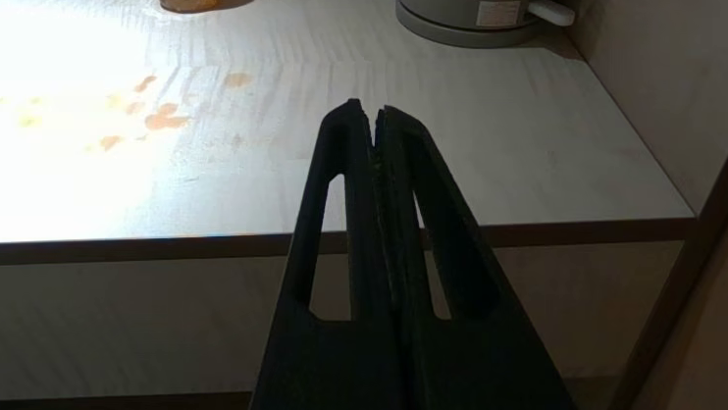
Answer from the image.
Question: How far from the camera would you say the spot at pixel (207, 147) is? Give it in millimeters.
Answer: From the lens, the spot at pixel (207, 147) is about 433 millimeters away.

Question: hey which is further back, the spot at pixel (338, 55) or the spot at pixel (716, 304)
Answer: Comparing the spot at pixel (338, 55) with the spot at pixel (716, 304), the object at greater depth is the spot at pixel (338, 55).

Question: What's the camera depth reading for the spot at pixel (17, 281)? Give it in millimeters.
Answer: The scene depth at the spot at pixel (17, 281) is 381 millimeters.

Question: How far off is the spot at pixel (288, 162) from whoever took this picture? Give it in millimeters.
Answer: Relative to the camera, the spot at pixel (288, 162) sits at a depth of 424 millimeters.

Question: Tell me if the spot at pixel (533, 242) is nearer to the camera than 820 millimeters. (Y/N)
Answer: Y.

